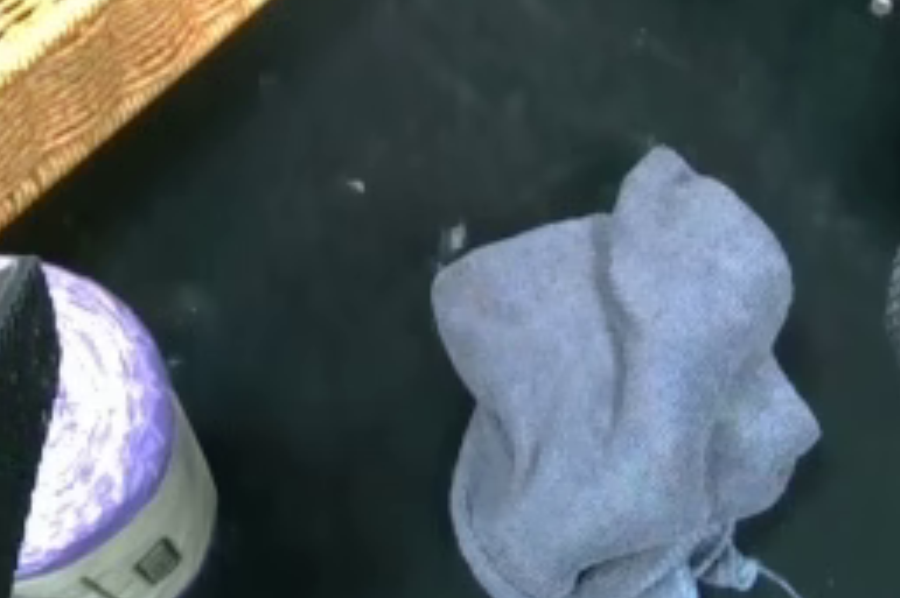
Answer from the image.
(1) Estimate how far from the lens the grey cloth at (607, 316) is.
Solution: 0.291 metres
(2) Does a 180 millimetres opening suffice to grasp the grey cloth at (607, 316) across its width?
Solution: yes
